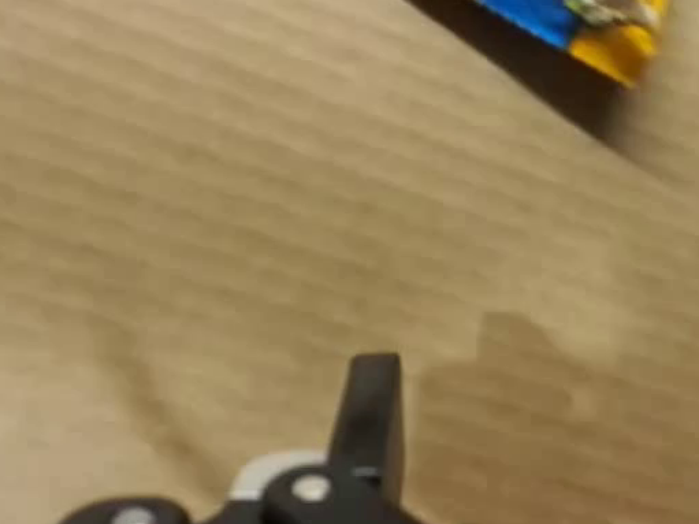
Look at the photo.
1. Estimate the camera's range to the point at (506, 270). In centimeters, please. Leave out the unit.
22.8
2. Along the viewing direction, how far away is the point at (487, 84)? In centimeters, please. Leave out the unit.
23.1
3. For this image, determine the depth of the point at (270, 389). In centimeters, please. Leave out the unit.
21.6
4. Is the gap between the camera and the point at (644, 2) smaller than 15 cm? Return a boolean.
False
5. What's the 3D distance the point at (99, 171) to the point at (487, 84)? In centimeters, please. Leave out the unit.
8.7
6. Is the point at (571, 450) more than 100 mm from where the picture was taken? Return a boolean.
True
